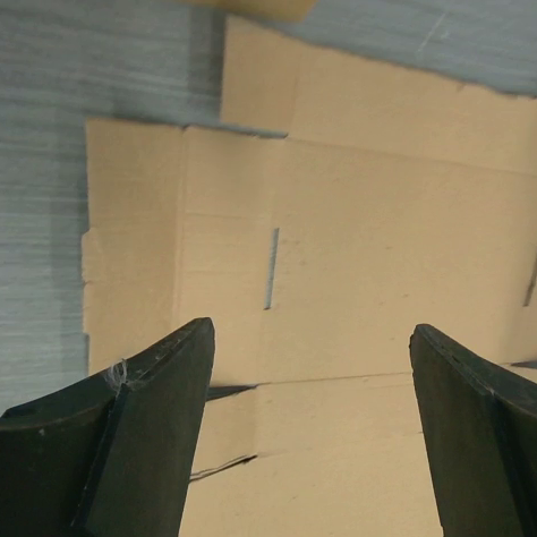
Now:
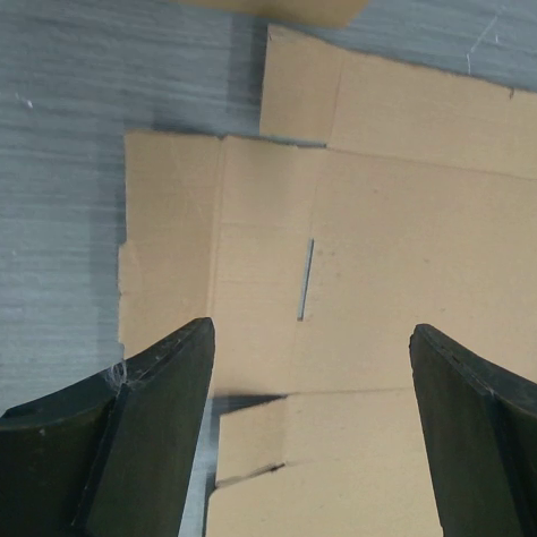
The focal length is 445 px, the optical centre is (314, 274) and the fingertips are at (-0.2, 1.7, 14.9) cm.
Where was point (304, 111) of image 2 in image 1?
[265, 103]
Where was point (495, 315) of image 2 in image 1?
[455, 300]
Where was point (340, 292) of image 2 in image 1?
[305, 281]
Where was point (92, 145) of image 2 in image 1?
[51, 135]
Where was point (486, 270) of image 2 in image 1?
[445, 256]
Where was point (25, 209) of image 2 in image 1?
out of view
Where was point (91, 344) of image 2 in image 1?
[54, 340]
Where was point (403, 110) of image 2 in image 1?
[360, 101]
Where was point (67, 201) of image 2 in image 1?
[26, 192]
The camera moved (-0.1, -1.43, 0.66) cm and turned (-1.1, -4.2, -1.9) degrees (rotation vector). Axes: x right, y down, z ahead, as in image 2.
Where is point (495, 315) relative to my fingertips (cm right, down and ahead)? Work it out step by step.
Same point in image 1: (455, 300)
Lens distortion: small
Without the rotation = (455, 300) rotated by (1.1, 4.2, 1.9) degrees = (491, 297)
Disparity in y = 297 - 315 = -18 px
Pixels from centre = 297 - 274 = 23 px
Depth = (focal length * move down - pixels from centre * move ahead) / disparity = (445 * (-1.43) - 23 * 0.66) / (-18) = (-636.35 - 15.18) / (-18) = -651.53 / (-18) = 36.2 cm
Right of the camera = (x - centre x) * depth / focal length = (495 - 314) * 36.2 / 445 = 14.7 cm
Down from the camera = (y - centre y) * depth / focal length = (315 - 274) * 36.2 / 445 = 3.3 cm
From the fingertips = (right, down, depth) - fingertips = (14.7, 3.3, 36.2) - (-0.2, 1.7, 14.9) = (14.9, 1.6, 21.3) cm
Between the fingers? no
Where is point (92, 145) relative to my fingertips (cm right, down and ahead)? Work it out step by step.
Same point in image 1: (51, 135)
Lens distortion: small
Without the rotation = (51, 135) rotated by (1.1, 4.2, 1.9) degrees = (96, 123)
Disparity in y = 123 - 145 = -22 px
Pixels from centre = 123 - 274 = -151 px
Depth = (focal length * move down - pixels from centre * move ahead) / disparity = (445 * (-1.43) - (-151) * 0.66) / (-22) = (-636.35 - (-99.66)) / (-22) = -536.69 / (-22) = 24.4 cm
Right of the camera = (x - centre x) * depth / focal length = (92 - 314) * 24.4 / 445 = -12.2 cm
Down from the camera = (y - centre y) * depth / focal length = (145 - 274) * 24.4 / 445 = -7.1 cm
From the fingertips = (right, down, depth) - fingertips = (-12.2, -7.1, 24.4) - (-0.2, 1.7, 14.9) = (-12.0, -8.8, 9.5) cm
Between the fingers? no
